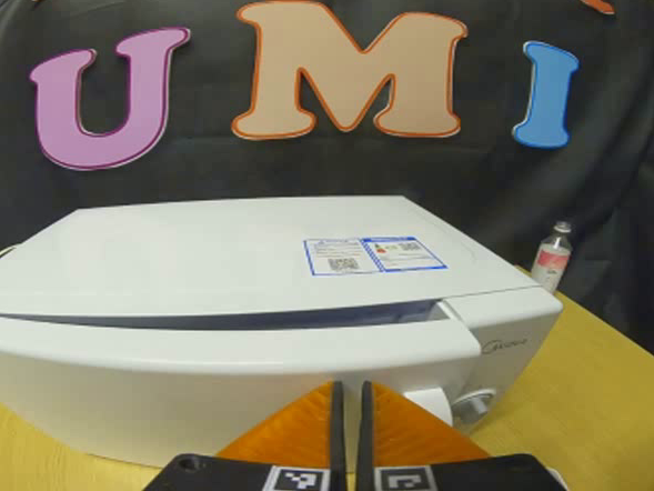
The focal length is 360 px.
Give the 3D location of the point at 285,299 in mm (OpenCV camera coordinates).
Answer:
(-20, 30, 171)

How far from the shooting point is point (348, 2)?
0.398m

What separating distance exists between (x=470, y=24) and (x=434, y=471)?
635mm

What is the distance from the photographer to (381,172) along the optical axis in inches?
21.13

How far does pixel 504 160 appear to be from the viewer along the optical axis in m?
0.566

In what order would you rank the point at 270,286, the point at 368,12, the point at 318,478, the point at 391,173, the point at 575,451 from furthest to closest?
1. the point at 391,173
2. the point at 368,12
3. the point at 575,451
4. the point at 270,286
5. the point at 318,478

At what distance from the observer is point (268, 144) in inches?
19.32

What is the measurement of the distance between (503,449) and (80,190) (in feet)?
2.343

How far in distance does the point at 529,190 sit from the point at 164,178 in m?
0.644

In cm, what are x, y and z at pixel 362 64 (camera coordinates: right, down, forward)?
(4.6, -29.3, 44.4)

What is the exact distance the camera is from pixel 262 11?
0.390 metres

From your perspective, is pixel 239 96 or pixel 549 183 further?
pixel 549 183

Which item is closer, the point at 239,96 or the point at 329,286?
the point at 329,286

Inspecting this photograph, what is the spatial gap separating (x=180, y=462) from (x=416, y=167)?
54.4cm

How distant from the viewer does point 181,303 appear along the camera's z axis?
0.162 metres

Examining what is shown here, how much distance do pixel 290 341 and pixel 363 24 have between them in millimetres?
494

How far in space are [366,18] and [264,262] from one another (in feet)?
1.456

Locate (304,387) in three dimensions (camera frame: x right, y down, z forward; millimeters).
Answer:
(-10, 67, 136)

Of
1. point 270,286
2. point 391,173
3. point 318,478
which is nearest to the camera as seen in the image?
point 318,478

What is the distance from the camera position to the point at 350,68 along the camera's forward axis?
445mm

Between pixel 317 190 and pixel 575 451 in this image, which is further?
pixel 317 190

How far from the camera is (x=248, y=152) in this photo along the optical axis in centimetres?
49.3

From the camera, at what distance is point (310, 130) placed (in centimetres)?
48.6
